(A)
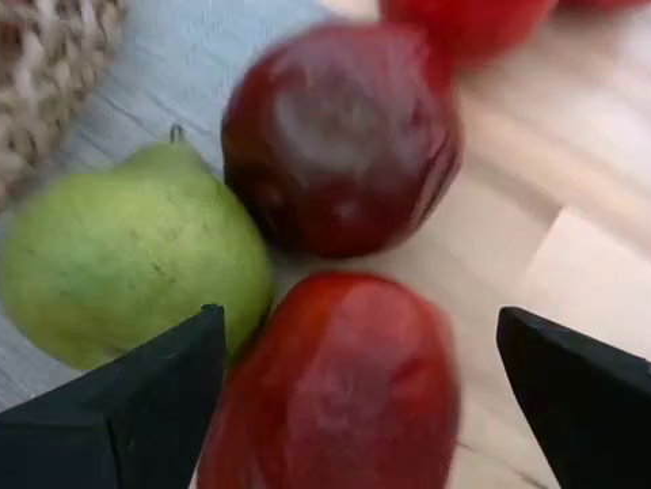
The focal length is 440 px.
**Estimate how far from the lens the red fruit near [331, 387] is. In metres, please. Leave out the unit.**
0.108

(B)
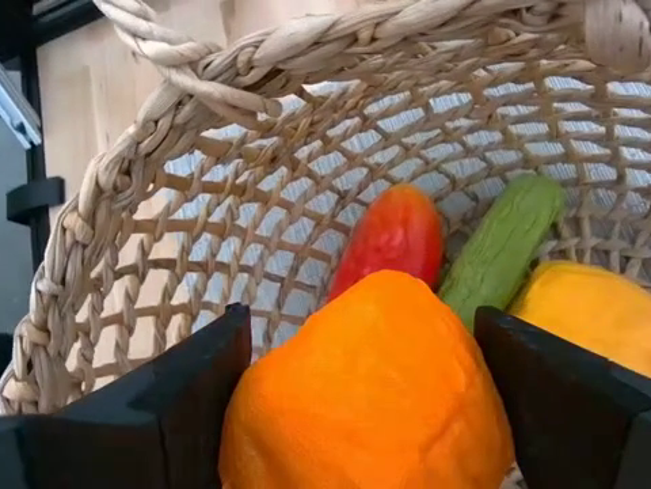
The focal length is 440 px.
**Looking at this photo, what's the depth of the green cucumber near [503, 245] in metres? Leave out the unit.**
0.239

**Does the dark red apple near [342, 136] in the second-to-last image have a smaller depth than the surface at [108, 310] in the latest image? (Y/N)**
Y

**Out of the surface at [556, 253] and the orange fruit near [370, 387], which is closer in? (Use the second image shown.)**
orange fruit near [370, 387]

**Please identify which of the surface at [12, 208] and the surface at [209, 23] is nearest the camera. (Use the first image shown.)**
surface at [12, 208]

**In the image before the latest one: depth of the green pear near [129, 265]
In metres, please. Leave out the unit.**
0.119

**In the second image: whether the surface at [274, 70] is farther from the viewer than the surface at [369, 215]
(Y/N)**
N

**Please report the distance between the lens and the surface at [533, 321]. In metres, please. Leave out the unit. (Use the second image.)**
0.213

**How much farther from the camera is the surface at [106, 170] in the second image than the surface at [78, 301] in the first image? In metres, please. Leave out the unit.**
0.026

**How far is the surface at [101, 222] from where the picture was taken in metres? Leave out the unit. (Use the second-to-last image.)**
0.122

